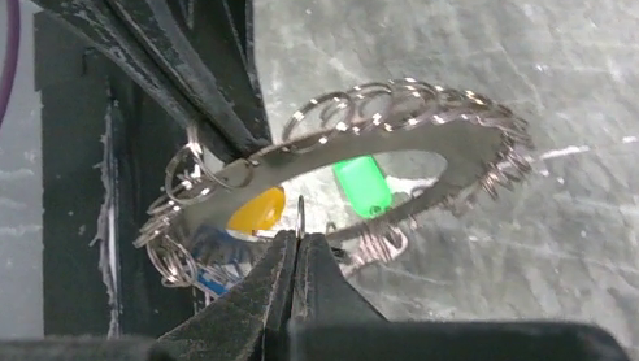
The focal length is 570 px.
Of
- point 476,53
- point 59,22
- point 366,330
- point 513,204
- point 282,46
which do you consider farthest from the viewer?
point 59,22

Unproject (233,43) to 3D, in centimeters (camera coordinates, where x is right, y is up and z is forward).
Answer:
(-2.4, 3.9, 15.9)

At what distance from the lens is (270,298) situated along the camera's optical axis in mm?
97

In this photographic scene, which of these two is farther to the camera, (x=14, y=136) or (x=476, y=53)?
(x=14, y=136)

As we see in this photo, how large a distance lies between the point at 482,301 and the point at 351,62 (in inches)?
6.15

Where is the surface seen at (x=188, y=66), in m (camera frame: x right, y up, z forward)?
(-0.033, 0.028, 0.140)

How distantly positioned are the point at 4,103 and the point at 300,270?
1.255 ft

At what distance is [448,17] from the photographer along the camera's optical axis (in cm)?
32.7

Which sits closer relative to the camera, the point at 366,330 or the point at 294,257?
the point at 366,330

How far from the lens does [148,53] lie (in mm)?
141

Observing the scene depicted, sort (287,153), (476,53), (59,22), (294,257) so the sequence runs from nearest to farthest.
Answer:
(294,257), (287,153), (476,53), (59,22)

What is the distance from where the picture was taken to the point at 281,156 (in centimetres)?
15.9

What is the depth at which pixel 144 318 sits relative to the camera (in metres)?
0.339

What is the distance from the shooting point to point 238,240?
0.640ft

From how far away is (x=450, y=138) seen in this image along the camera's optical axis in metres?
0.177

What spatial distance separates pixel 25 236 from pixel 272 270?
327 millimetres

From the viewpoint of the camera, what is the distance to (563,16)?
30.7 centimetres

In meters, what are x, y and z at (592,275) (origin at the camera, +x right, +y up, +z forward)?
(0.134, -0.047, 0.275)

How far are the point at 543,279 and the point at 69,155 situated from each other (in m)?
0.305

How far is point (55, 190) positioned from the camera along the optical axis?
0.377 metres

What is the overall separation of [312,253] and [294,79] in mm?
238

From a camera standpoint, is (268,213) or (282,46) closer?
(268,213)

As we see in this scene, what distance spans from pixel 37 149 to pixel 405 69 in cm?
25.9
